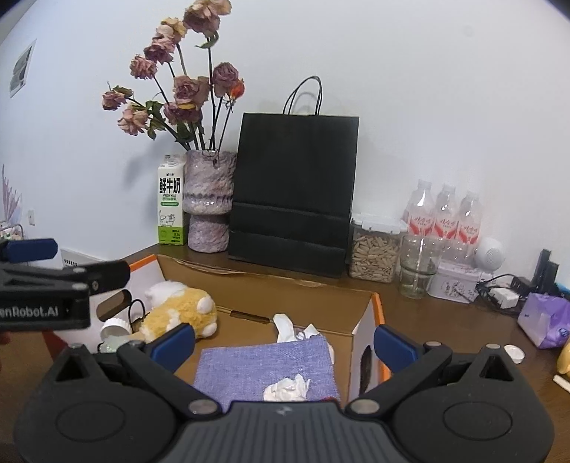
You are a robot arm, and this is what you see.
How far back from the lens is the point at (81, 366)? Answer in a sentence. -> The z-distance from the camera to the point at (81, 366) is 62 millimeters.
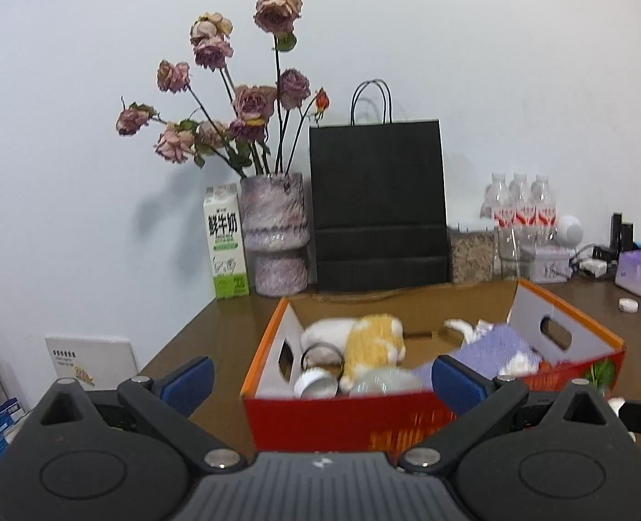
How far back from the lens is the point at (605, 271)? Answer in a sentence. -> The z-distance from the camera to the point at (605, 271) is 596 millimeters.
